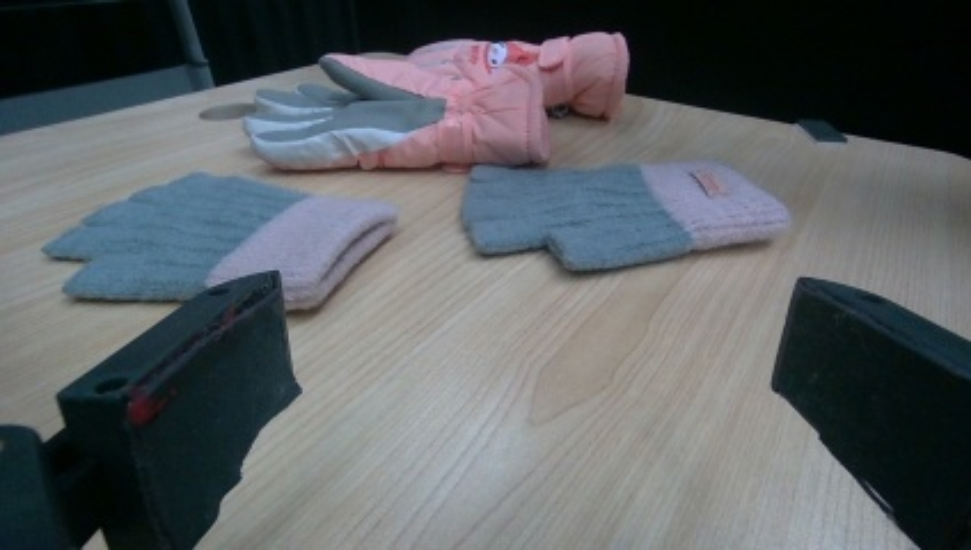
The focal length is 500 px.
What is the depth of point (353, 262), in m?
0.225
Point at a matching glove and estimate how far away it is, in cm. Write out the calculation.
Location: (614, 216)
Opposite edges: (463, 218), (786, 214)
Size in pixels = √((786 - 463)² + (218 - 214)²) = 323 px
Physical size ≈ 16.1 cm
Distance = focal length × physical size / size in pixels = 500 × 16.1 / 323 = 24.9 cm
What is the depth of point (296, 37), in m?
1.466
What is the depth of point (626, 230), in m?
0.245
